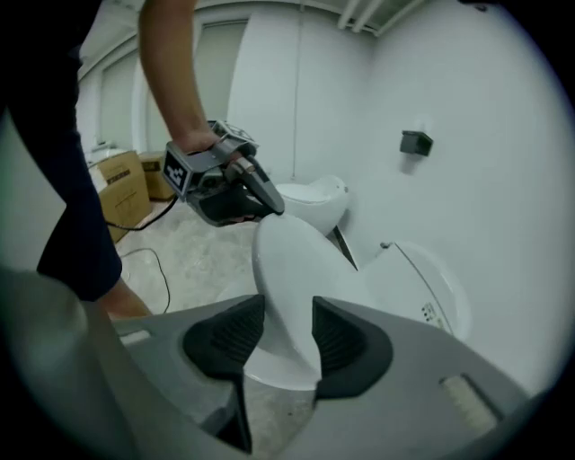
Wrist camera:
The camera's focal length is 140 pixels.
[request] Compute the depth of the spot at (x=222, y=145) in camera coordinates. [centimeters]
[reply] 15.2
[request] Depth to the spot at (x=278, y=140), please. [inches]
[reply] 60.0
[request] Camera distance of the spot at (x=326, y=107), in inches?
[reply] 49.5
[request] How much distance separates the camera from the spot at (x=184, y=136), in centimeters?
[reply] 13.0
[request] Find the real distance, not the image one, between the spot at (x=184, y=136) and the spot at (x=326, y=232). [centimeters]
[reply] 126.7
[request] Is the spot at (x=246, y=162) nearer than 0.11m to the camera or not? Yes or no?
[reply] no
